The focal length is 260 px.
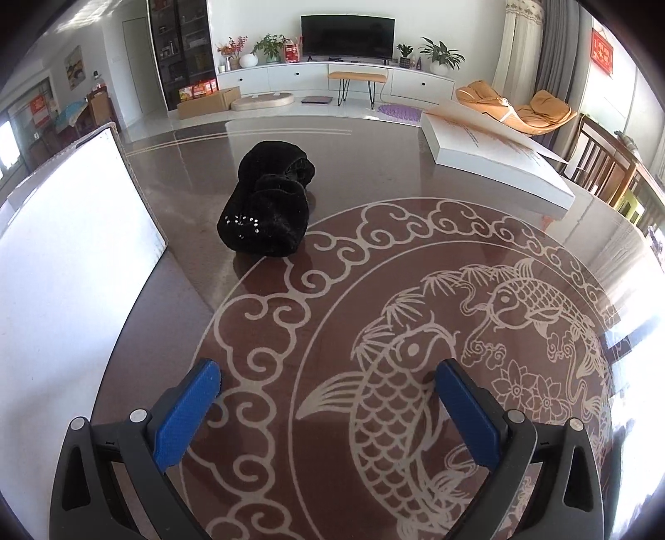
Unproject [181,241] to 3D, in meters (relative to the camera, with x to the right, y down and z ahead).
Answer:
(-0.114, -0.037, 0.176)

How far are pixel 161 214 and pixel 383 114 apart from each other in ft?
7.112

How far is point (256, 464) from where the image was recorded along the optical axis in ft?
0.310

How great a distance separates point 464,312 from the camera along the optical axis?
139 millimetres

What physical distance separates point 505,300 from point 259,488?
0.591ft

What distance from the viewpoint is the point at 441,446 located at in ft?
0.319

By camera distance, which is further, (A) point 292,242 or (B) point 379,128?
(B) point 379,128

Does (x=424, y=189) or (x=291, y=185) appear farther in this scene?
(x=424, y=189)

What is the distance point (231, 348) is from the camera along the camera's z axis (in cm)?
12.8

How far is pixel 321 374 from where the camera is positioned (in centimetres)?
12.0

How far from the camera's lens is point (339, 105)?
188.0cm

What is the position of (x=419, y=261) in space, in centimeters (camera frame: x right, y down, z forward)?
(6.1, -1.8, 16.2)

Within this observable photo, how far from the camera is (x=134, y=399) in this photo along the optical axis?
10.6 centimetres

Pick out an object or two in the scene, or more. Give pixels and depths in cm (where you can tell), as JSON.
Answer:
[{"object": "tall white box", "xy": [70, 258]}, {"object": "black velvet pouch", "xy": [267, 204], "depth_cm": 14.7}, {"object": "flat white open box", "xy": [489, 157], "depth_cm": 22.3}]

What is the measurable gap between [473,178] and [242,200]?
0.246 m

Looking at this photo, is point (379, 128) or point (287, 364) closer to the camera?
point (287, 364)

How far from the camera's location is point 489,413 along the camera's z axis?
0.066m

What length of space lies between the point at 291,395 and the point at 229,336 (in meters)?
0.048
